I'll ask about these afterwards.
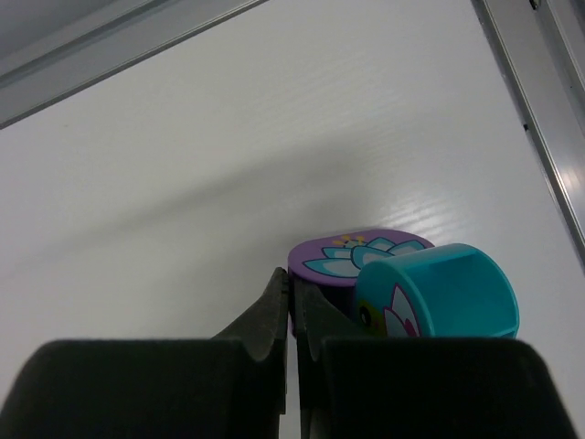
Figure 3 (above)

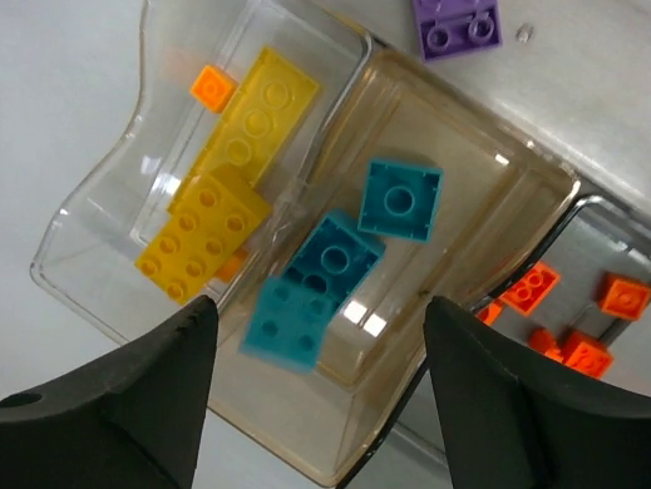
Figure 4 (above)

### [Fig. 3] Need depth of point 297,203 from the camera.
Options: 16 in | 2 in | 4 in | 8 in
8 in

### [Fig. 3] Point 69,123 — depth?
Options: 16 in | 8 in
8 in

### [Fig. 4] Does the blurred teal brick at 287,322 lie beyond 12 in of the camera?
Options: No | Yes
No

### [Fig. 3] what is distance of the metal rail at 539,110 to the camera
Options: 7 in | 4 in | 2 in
7 in

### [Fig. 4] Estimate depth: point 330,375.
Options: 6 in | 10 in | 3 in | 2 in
10 in

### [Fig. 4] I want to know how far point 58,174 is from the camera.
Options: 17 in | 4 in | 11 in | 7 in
11 in

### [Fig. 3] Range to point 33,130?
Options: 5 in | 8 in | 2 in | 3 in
8 in

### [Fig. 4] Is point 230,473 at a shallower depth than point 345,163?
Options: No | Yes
No

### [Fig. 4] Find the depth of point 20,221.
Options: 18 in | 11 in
11 in

